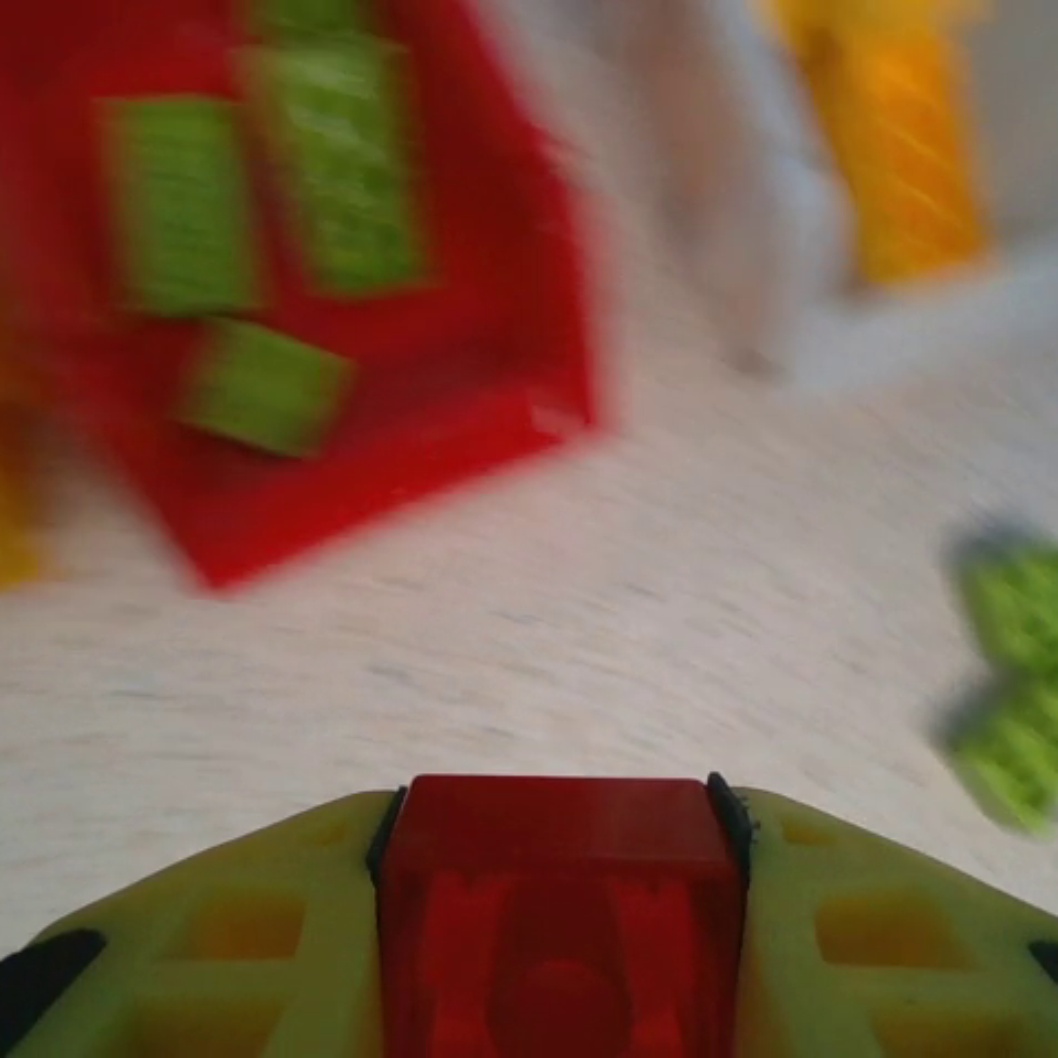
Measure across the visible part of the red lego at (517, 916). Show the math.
True size ≈ 2.8 cm
Endpoints: (380, 916), (741, 916)
Apparent size = 741 - 380 = 361 px
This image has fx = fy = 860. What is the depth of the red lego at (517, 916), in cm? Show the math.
Depth = focal length · true size / apparent size = 860 · 2.8 / 361 = 6.7 cm
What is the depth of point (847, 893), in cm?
6.7
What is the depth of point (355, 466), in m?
0.21
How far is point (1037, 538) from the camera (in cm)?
29.2
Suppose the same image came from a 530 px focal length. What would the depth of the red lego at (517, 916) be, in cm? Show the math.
Depth = focal length · true size / apparent size = 530 · 2.8 / 361 = 4.1 cm
